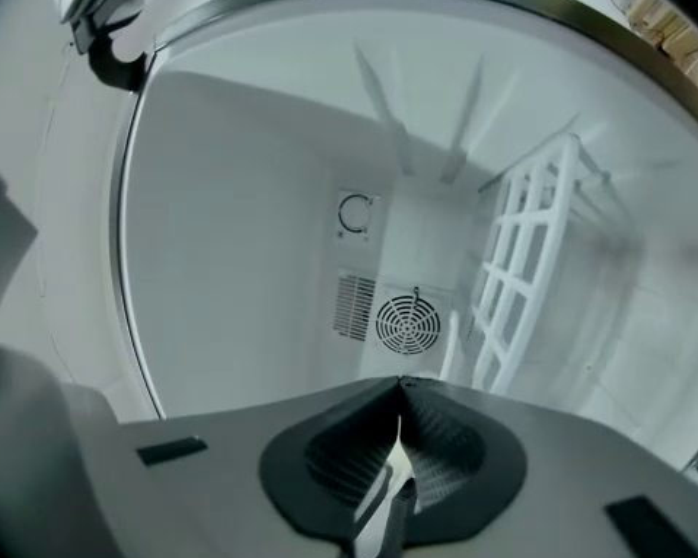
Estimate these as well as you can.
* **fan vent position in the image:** 407,324
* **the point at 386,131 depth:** 11.3 centimetres
